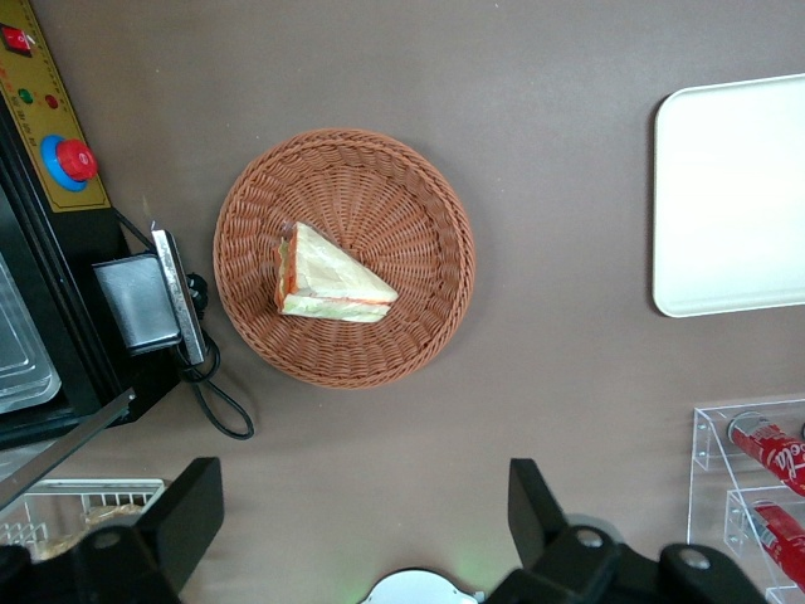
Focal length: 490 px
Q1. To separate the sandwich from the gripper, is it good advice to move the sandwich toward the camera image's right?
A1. no

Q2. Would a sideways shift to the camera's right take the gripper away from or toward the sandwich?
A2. away from

